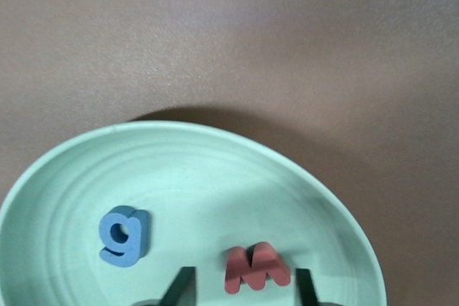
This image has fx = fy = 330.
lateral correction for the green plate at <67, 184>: left
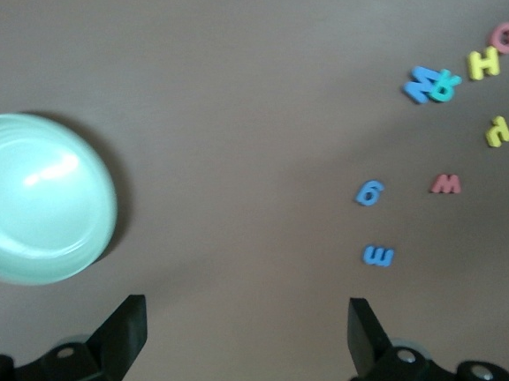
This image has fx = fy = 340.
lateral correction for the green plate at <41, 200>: left
